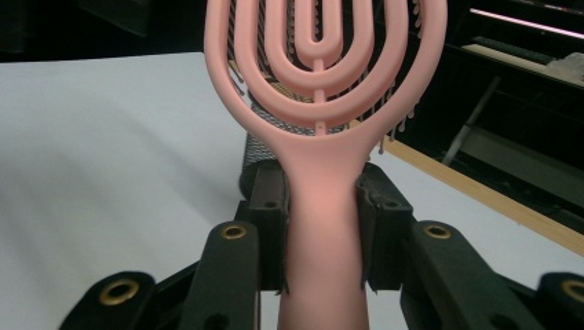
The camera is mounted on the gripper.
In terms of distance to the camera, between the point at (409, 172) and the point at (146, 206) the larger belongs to the point at (409, 172).
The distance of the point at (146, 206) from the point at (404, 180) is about 28.6 cm.
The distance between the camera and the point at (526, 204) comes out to 166.1 cm.
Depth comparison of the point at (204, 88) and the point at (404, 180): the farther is the point at (204, 88).
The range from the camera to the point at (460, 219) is 32.7 cm.
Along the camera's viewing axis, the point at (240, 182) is 29.1 cm out.
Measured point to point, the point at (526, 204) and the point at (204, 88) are 191.3 cm apart.
